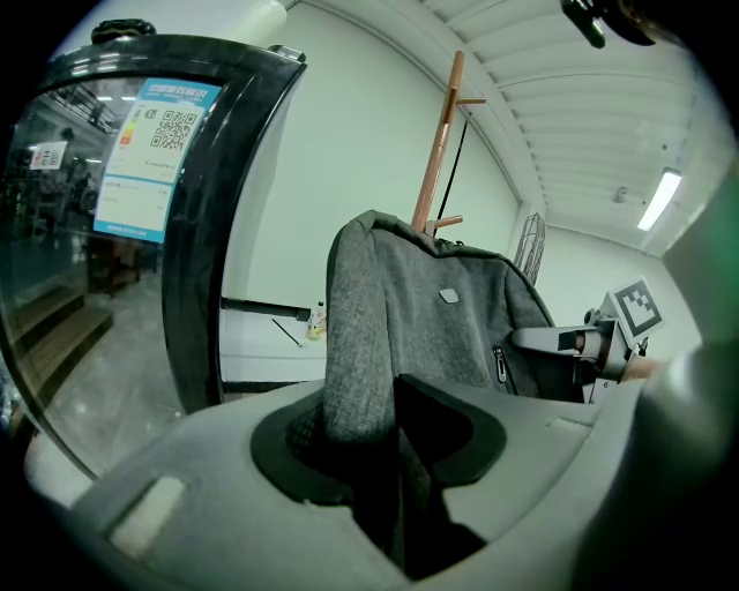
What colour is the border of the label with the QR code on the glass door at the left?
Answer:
The label's border is blue.
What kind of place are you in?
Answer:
You are indoors, in a room with pale walls and a white ribbed ceiling.
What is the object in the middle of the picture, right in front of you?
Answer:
A backpack
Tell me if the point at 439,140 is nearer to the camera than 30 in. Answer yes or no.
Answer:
Yes
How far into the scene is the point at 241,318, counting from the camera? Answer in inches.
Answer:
32.8 in
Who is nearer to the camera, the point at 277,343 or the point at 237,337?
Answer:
The point at 237,337
